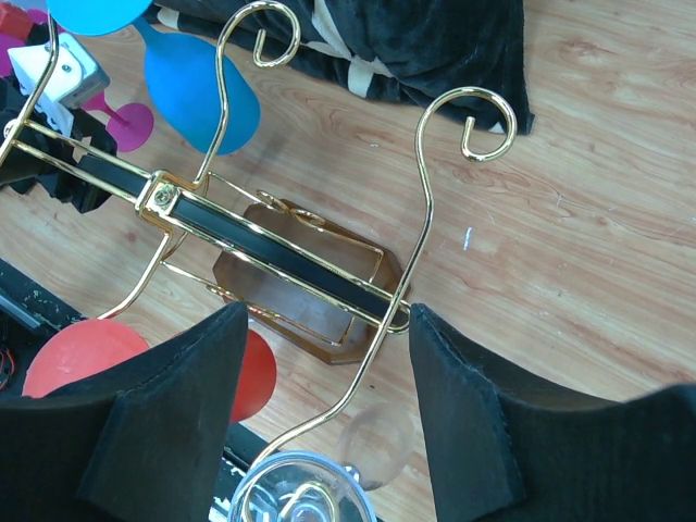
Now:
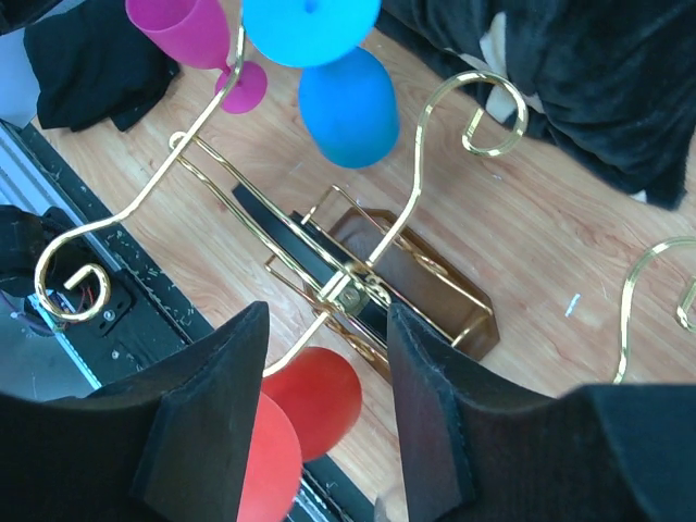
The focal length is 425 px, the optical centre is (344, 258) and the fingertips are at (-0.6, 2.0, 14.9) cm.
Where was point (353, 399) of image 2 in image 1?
[269, 374]
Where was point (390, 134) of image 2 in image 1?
[252, 117]
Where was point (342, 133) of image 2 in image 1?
[194, 114]
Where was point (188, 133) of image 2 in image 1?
[19, 119]
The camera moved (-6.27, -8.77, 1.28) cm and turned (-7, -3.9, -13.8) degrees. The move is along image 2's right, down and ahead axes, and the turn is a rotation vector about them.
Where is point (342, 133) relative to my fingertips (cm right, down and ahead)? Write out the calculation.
In image 1: (194, 114)
Lens distortion: small
Corrected for the turn = (194, 114) rotated by (7, 3.9, 13.8) degrees = (264, 27)
Shift in y = 27 - 133 = -106 px
Pixels from centre = 27 - 258 = -231 px
Depth = (focal length * move down - pixels from centre * move ahead) / shift = (425 * (-8.77) - (-231) * 1.28) / (-106) = (-3727.25 - (-295.68)) / (-106) = -3431.57 / (-106) = 32.4 cm
Right of the camera = (x - centre x) * depth / focal length = (342 - 344) * 32.4 / 425 = -0.2 cm
Down from the camera = (y - centre y) * depth / focal length = (133 - 258) * 32.4 / 425 = -9.5 cm
From the fingertips = (right, down, depth) - fingertips = (-0.2, -9.5, 32.4) - (-0.6, 2.0, 14.9) = (0.4, -11.5, 17.5) cm
Between the fingers? no
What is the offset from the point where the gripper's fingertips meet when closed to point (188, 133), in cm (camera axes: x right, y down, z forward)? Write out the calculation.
In image 1: (19, 119)
Lens distortion: small
Corrected for the turn = (19, 119) rotated by (7, 3.9, 13.8) degrees = (93, -5)
Shift in y = -5 - 133 = -138 px
Pixels from centre = -5 - 258 = -263 px
Depth = (focal length * move down - pixels from centre * move ahead) / shift = (425 * (-8.77) - (-263) * 1.28) / (-138) = (-3727.25 - (-336.64)) / (-138) = -3390.61 / (-138) = 24.6 cm
Right of the camera = (x - centre x) * depth / focal length = (188 - 344) * 24.6 / 425 = -9.0 cm
Down from the camera = (y - centre y) * depth / focal length = (133 - 258) * 24.6 / 425 = -7.2 cm
From the fingertips = (right, down, depth) - fingertips = (-9.0, -7.2, 24.6) - (-0.6, 2.0, 14.9) = (-8.4, -9.2, 9.7) cm
Between the fingers? no
